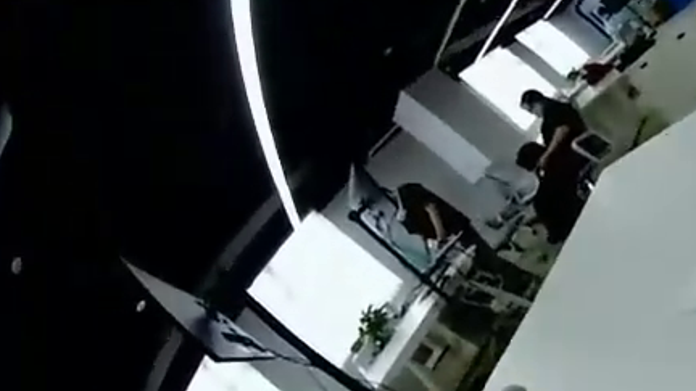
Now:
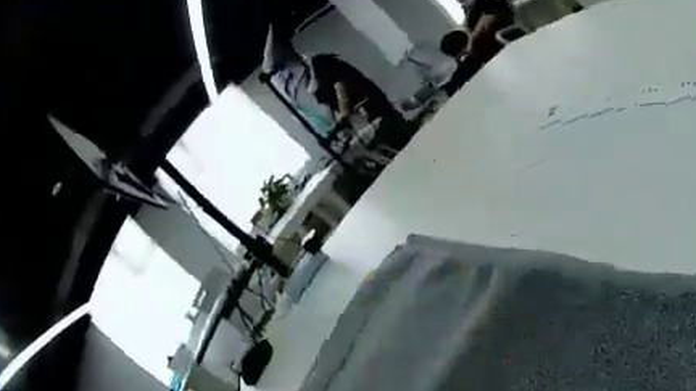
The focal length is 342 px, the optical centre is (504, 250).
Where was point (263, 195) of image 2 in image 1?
[363, 325]
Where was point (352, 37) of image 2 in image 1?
[425, 157]
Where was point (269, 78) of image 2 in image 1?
[359, 215]
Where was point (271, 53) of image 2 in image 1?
[356, 191]
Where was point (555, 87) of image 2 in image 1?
[694, 254]
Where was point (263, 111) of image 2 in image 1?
[349, 238]
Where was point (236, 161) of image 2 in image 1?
[328, 286]
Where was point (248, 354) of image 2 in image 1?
out of view
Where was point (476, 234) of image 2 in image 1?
out of view
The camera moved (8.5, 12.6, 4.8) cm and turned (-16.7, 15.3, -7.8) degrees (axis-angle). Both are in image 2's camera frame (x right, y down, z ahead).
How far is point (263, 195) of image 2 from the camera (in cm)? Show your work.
In image 1: (363, 325)
Lens distortion: too large to triangulate
Depth by eye ≈ 255.7 cm
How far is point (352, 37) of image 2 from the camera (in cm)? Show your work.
In image 1: (425, 157)
Lens distortion: too large to triangulate
Depth by eye ≈ 368.3 cm
